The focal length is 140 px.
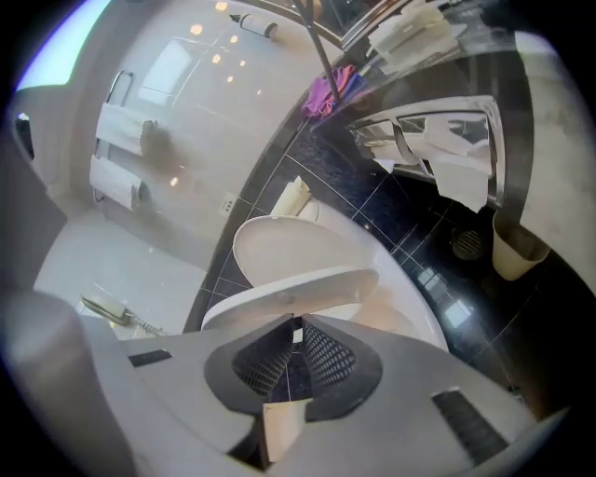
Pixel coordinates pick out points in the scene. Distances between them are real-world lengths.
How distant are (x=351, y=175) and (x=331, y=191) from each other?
4.24 inches

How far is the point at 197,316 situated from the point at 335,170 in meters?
0.830

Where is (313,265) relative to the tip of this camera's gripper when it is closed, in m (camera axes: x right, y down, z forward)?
(0.053, 0.018, 0.332)

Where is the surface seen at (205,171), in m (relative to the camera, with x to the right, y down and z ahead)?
(-0.346, -0.265, 0.431)

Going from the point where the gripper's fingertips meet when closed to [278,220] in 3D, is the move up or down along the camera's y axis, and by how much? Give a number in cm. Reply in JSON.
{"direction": "up", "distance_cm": 11.5}

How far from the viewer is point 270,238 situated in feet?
1.328

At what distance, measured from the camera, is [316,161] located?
0.477 meters

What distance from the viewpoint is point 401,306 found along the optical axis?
0.326m

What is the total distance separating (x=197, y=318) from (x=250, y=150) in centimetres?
69.3

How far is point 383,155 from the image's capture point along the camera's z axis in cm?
25.2

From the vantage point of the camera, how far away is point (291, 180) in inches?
19.85

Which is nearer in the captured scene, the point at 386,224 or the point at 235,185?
the point at 235,185

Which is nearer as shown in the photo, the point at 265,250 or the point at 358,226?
the point at 265,250

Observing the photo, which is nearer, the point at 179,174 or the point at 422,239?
the point at 179,174

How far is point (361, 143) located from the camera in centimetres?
28.7

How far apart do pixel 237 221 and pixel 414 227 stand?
0.979 m

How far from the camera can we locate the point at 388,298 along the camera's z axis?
36.6 centimetres

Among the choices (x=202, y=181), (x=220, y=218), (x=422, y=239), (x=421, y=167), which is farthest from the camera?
(x=422, y=239)

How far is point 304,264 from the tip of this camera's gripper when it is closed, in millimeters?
333

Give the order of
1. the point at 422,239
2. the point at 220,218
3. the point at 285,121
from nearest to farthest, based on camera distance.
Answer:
1. the point at 285,121
2. the point at 220,218
3. the point at 422,239

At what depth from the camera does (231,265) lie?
2.240ft

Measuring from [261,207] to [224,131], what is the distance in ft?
1.013

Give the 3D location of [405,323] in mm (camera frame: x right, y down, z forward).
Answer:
(293, 221, 300)

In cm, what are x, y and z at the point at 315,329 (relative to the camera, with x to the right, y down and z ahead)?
(1.1, 5.7, 8.5)

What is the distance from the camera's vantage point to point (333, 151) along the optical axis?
0.461m

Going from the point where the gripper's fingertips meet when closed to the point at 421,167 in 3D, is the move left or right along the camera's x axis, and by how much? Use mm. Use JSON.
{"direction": "right", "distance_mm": 243}

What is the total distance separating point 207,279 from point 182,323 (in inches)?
10.15
